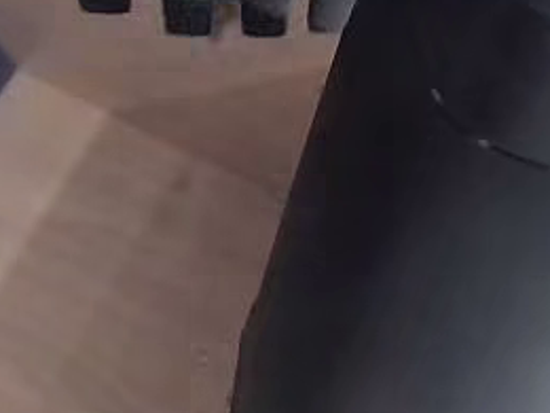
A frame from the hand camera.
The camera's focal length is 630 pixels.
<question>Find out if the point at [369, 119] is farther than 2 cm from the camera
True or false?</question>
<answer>True</answer>
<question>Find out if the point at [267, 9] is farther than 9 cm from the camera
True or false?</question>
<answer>True</answer>
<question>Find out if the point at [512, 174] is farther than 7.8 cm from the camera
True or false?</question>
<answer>False</answer>
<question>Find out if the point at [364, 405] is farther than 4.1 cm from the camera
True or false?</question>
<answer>True</answer>
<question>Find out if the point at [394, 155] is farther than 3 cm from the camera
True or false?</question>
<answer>True</answer>
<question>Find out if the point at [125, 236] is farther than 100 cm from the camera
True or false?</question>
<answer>False</answer>
